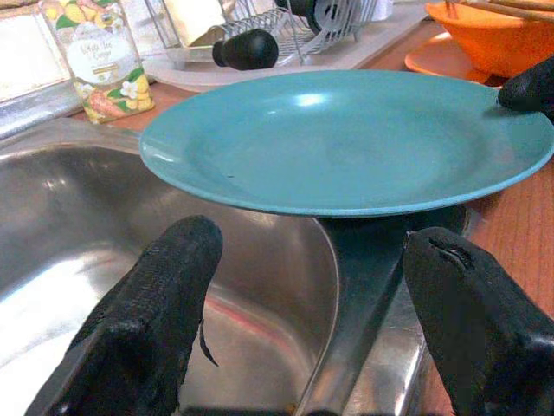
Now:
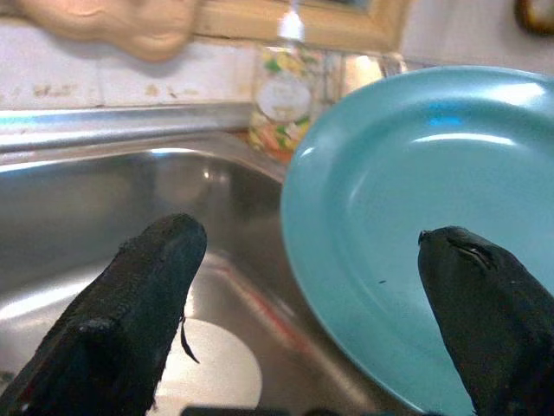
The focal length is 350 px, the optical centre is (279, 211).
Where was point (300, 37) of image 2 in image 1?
out of view
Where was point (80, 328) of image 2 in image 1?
on the gripper
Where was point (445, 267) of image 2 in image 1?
on the gripper
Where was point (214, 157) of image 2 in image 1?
[47, 150]
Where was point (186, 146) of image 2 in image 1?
[11, 150]
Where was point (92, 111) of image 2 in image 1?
out of view
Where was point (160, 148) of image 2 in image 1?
out of view
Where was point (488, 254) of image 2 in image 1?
on the gripper
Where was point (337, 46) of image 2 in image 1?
out of view
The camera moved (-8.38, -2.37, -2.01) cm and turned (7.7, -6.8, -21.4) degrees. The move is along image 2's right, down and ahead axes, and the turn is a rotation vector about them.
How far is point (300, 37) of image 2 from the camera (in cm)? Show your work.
Same point in image 1: out of view, so can't triangulate
Estimated depth: about 39.9 cm
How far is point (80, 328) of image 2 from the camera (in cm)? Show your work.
Same point in image 1: it moves with the camera, so can't triangulate
Estimated depth: about 5.8 cm
